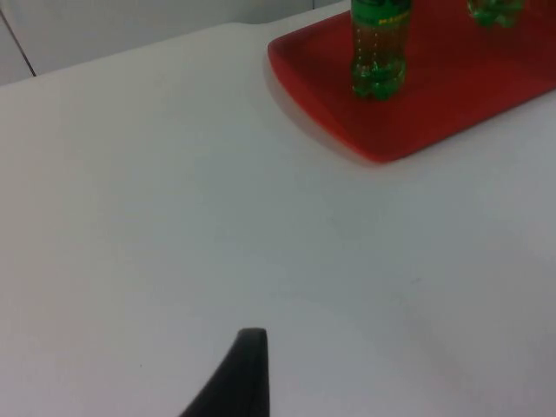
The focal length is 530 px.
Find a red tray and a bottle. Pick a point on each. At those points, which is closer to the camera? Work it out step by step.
Red tray: at (470, 71), depth ~ 62.7 cm
Bottle: at (379, 21), depth ~ 52.6 cm
Comparison: 52.6 < 62.7
Closer: bottle
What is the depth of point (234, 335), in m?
0.44
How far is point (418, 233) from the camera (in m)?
0.49
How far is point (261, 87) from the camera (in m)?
0.65
